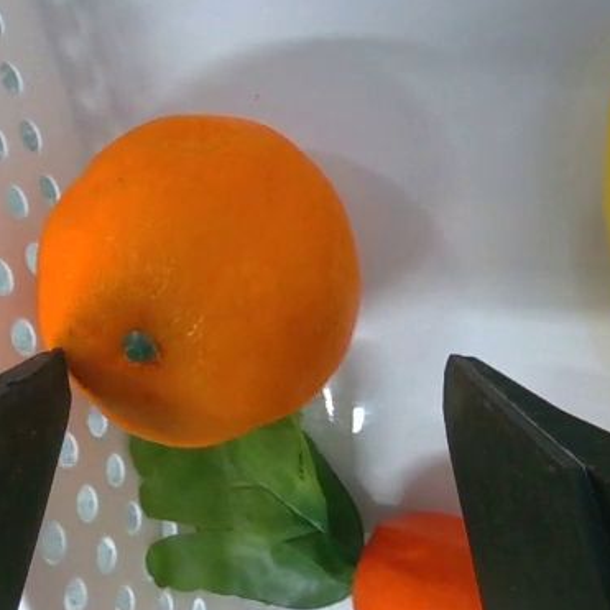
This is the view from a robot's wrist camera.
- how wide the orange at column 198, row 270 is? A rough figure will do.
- 7 centimeters
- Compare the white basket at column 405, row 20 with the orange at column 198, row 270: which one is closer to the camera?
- The orange
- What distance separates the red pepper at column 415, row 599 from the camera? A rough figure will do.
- 18 centimeters
